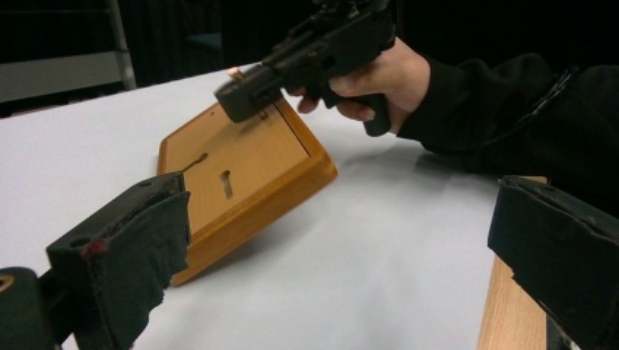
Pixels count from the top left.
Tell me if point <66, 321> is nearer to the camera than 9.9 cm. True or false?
true
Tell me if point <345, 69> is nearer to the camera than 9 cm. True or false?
false
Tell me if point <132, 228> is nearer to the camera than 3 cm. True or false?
false
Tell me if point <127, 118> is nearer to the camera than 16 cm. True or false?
false
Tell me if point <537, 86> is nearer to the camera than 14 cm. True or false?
false
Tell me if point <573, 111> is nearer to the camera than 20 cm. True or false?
false
